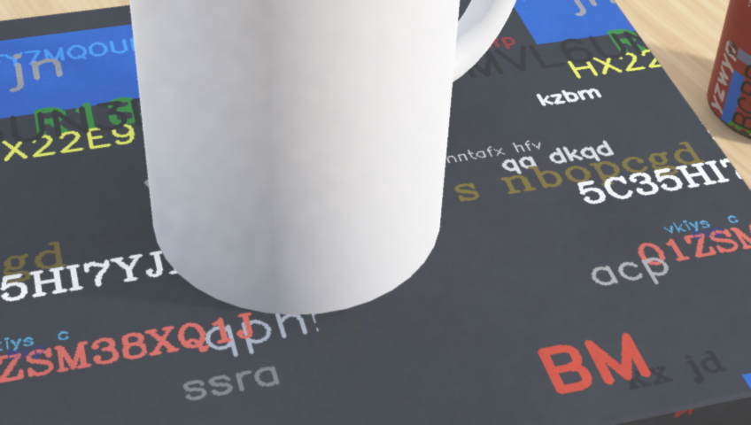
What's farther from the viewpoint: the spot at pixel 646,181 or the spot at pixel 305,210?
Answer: the spot at pixel 646,181
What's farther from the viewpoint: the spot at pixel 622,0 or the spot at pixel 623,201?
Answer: the spot at pixel 622,0
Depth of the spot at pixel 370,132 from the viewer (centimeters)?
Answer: about 27.3 cm
